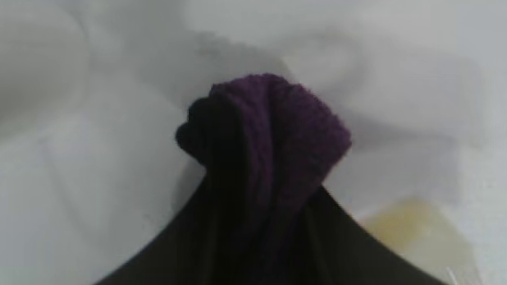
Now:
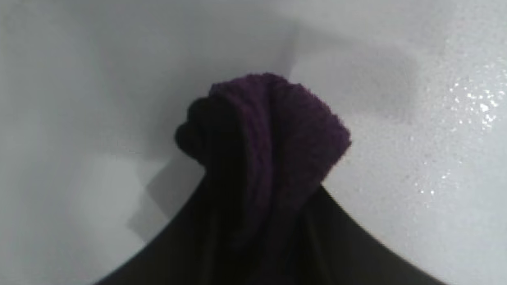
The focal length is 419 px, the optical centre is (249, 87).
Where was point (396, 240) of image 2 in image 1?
out of view
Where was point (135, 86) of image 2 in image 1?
[446, 151]
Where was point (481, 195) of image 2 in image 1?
out of view
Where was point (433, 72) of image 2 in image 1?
out of view
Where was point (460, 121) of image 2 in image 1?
out of view
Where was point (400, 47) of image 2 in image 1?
out of view
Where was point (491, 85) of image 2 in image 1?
out of view
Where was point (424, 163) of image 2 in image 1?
out of view
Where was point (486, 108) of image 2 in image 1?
out of view
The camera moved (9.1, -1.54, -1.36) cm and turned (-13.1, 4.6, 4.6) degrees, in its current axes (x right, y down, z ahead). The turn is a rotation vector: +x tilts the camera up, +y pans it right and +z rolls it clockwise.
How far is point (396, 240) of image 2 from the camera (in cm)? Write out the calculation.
In image 1: out of view, so can't triangulate
Depth ≈ 15.2 cm
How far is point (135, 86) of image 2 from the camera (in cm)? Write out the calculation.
In image 1: (446, 151)
Lens distortion: small
Without the rotation = (446, 151) rotated by (13.1, -4.6, -4.6) degrees = (406, 40)
Disparity in x = 406 - 135 = 271 px
Pixels from centre = 406 - 249 = 157 px
Depth = (focal length * move right - pixels from centre * move ahead) / disparity = (419 * 9.1 - 157 * (-1.36)) / 271 = (3812.9 - (-213.52)) / 271 = 4026.42 / 271 = 14.9 cm
